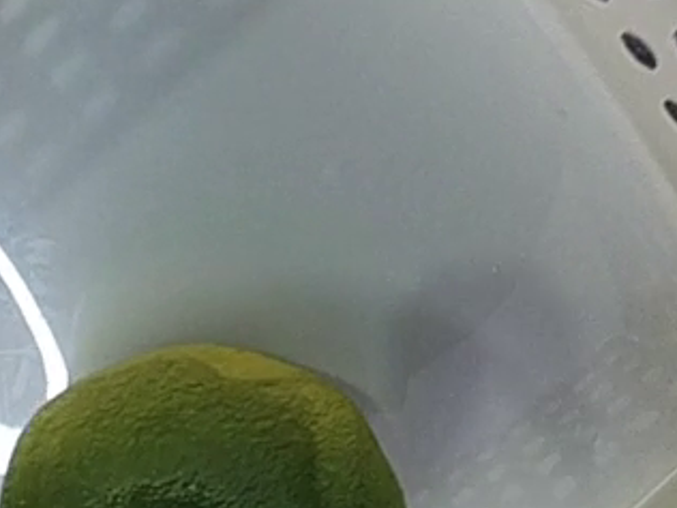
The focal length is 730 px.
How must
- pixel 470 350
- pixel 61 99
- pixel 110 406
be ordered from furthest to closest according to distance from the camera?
pixel 470 350, pixel 61 99, pixel 110 406

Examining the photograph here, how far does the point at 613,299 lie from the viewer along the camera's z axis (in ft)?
0.493

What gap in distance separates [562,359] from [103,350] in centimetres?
9.5

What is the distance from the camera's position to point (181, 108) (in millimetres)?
126

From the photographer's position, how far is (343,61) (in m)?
0.129

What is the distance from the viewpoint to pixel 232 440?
0.099 metres

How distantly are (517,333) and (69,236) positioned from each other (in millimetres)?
91

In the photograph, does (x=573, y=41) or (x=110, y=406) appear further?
(x=573, y=41)

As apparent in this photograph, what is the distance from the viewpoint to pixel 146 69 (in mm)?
123

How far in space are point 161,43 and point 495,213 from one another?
70mm

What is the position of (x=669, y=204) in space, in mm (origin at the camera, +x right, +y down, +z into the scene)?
(69, -9, 143)

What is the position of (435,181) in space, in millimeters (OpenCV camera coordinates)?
(18, -13, 137)

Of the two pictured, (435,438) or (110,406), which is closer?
(110,406)

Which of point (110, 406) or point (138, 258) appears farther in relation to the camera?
point (138, 258)

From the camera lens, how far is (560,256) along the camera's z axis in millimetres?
146

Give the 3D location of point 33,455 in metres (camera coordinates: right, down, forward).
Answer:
(-0.044, 0.031, 0.100)

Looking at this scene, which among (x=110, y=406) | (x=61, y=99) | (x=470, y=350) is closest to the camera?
(x=110, y=406)

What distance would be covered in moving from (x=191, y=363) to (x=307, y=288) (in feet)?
0.119

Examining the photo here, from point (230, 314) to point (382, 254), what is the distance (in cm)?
3.1

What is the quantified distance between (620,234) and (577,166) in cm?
1.8

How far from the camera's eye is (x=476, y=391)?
0.496 feet

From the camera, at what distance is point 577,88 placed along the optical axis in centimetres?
13.5

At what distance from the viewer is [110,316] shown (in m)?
0.135
